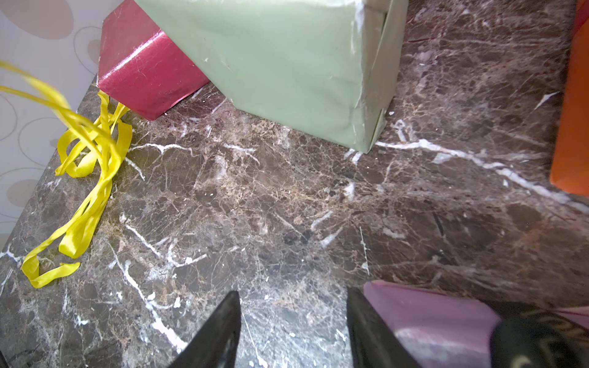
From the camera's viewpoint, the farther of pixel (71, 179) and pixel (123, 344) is pixel (71, 179).
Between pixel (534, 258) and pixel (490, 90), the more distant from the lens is pixel (490, 90).
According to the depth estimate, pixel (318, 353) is 6.2in from the camera.
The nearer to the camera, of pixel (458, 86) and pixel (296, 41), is pixel (296, 41).
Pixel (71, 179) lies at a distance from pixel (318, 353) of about 18.6in.
